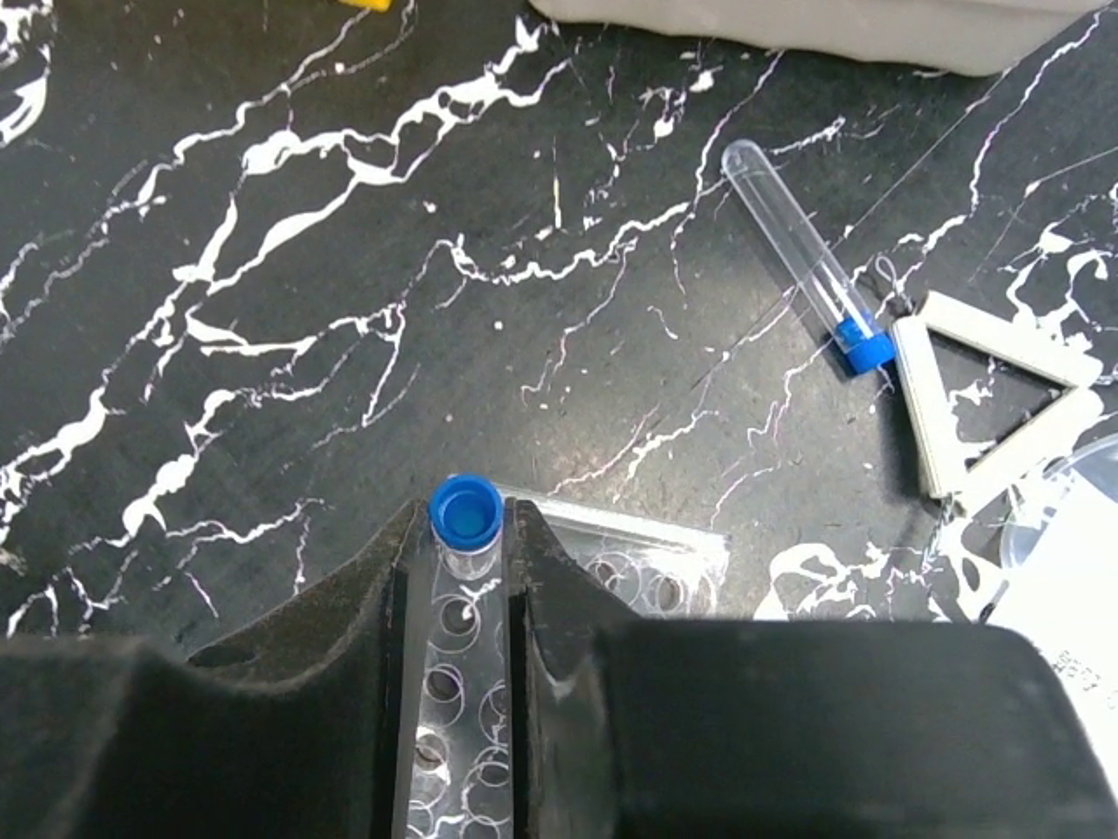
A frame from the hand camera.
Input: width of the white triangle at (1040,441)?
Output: approx. 2.3 inches
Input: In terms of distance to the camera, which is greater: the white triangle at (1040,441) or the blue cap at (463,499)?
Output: the white triangle
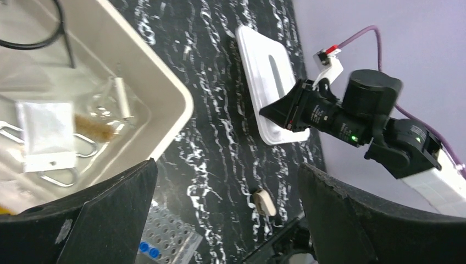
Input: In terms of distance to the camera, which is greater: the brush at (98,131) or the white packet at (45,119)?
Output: the brush
